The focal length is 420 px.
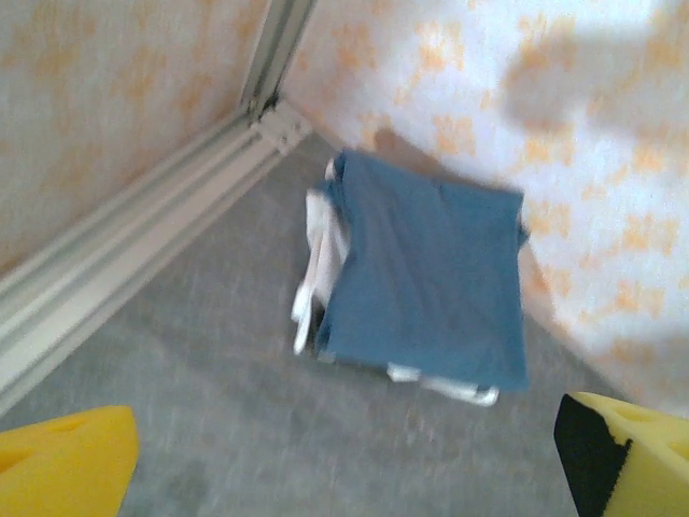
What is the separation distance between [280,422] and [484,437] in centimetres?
22.0

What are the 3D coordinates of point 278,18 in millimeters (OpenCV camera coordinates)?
(-62, -246, 430)

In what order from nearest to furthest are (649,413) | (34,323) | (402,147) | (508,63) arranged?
1. (649,413)
2. (34,323)
3. (508,63)
4. (402,147)

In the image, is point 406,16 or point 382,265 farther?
point 406,16

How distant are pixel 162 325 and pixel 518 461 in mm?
382

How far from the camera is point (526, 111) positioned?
1.323 feet

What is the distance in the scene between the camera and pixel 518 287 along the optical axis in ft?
1.438

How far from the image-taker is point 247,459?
1.100ft

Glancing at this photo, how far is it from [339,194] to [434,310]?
5.49 inches

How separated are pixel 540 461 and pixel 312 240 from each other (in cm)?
34.2

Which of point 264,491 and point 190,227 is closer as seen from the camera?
point 264,491

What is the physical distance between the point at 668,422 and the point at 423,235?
1.128 ft

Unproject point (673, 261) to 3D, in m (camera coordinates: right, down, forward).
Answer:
(0.342, 0.002, 0.429)

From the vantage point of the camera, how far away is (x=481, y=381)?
0.400m

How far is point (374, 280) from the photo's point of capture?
361 mm

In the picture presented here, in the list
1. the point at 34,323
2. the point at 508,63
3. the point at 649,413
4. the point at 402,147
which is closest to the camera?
the point at 649,413

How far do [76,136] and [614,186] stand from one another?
472 mm

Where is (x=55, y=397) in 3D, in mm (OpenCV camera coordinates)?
(-203, 99, 300)

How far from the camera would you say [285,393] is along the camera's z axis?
369 millimetres

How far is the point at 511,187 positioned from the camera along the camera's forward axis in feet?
1.526

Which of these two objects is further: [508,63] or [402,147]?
[402,147]

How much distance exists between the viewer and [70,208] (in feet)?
1.202

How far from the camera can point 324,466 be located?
35.8cm
